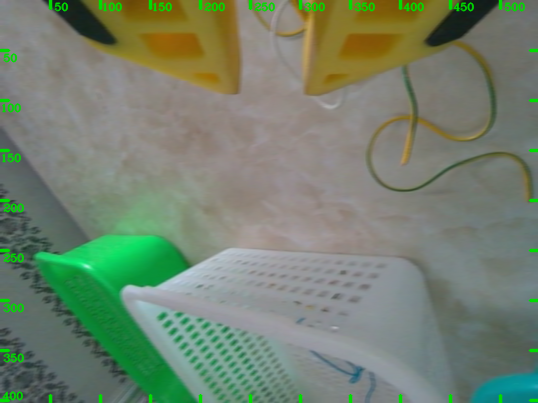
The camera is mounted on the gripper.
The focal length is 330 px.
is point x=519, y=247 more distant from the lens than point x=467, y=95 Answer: yes
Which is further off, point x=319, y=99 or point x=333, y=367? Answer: Looks like point x=333, y=367.
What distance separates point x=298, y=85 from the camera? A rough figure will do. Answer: It's about 20 cm away.
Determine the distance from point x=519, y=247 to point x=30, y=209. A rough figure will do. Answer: About 72 cm.
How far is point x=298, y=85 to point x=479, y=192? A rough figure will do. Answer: It comes to 12 cm.
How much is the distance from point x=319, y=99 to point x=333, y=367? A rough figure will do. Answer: 30 cm or so.
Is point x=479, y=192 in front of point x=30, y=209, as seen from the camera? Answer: yes
